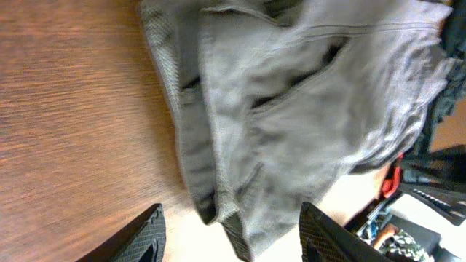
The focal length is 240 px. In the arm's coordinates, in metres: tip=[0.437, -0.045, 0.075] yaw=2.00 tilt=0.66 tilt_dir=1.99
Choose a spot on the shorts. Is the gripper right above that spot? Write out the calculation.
Shorts: at (292, 109)
Going straight down, the gripper lands at: (152, 135)
Error right in the picture ~ 0.139 m
Error up in the picture ~ -0.012 m (measured parallel to the ground, though from here the point appears above the landing spot)
Picture right, in the arm's axes = (cos(yaw), sin(yaw)) = (cos(2.00), sin(2.00)) = (-0.416, 0.909)
Picture up, in the arm's axes = (-sin(yaw), cos(yaw)) = (-0.909, -0.416)
Move = error right * picture right + error up * picture up = 0.139 * (-0.416, 0.909) + (-0.012) * (-0.909, -0.416) = (-0.047, 0.131) m
Goal = tip + move = (0.437, -0.045) + (-0.047, 0.131) = (0.390, 0.086) m
Distance to move = sqrt((-0.047)**2 + 0.131**2) = 0.139 m
Lined up (within 0.02 m)? 0.139 >= 0.02, so no
